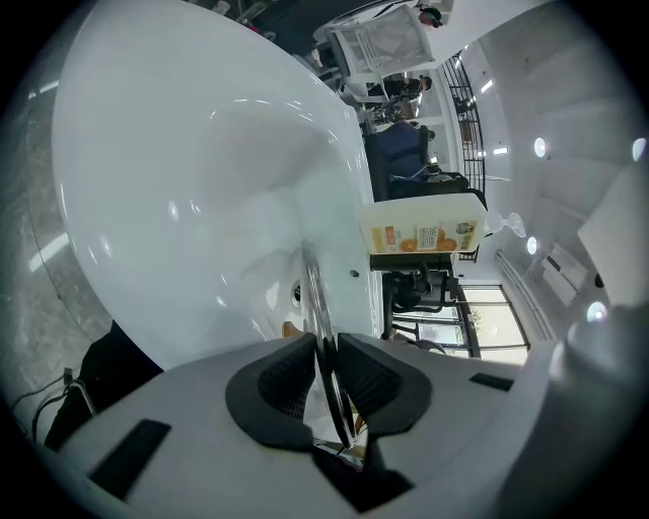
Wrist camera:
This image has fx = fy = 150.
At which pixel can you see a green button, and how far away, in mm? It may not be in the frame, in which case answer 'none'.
none

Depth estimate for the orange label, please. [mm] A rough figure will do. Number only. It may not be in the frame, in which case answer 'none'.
225

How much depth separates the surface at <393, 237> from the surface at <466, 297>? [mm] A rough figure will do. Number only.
3877

